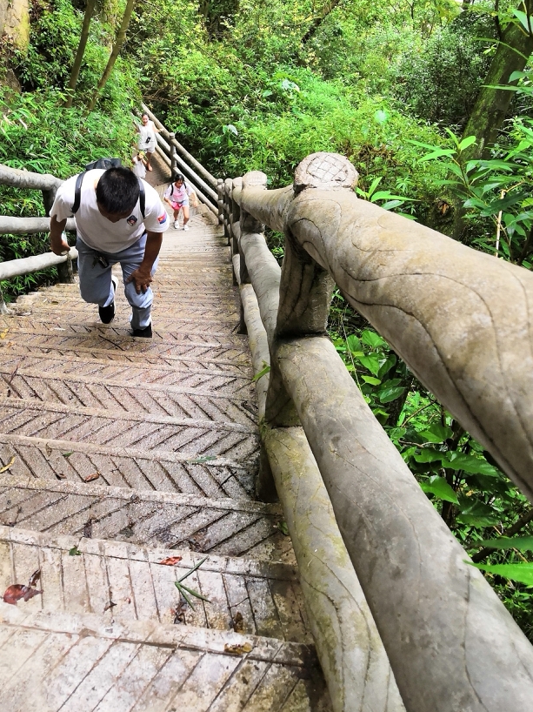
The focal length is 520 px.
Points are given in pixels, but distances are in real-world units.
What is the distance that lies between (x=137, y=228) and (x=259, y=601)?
2521 mm

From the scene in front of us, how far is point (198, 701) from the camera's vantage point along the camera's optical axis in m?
1.07

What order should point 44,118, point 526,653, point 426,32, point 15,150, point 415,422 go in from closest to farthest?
point 526,653 → point 415,422 → point 15,150 → point 44,118 → point 426,32

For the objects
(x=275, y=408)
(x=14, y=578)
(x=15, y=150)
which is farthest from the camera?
(x=15, y=150)

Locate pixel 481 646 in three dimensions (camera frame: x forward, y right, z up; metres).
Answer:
(0.64, 0.24, -0.33)

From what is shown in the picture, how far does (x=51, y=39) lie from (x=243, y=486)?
30.5ft

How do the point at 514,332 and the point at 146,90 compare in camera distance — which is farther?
the point at 146,90

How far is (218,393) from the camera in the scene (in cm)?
264

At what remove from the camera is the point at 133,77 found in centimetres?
1205

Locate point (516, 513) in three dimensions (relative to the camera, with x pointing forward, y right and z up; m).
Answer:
(2.05, 0.92, -0.58)

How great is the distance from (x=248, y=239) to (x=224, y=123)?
11.5 m

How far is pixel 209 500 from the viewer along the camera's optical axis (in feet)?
5.91

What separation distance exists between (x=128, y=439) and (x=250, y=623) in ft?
3.46

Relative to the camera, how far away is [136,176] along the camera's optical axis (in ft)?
9.49

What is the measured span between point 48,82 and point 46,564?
8888 mm

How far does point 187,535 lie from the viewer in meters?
1.70

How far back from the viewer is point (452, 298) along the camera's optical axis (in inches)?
21.8

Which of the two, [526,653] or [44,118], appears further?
[44,118]

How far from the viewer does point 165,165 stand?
1400 centimetres

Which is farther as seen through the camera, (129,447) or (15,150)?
(15,150)

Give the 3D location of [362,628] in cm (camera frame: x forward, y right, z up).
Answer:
(104, 18, -51)

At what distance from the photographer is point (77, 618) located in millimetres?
1158

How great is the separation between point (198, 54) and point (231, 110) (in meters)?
1.98
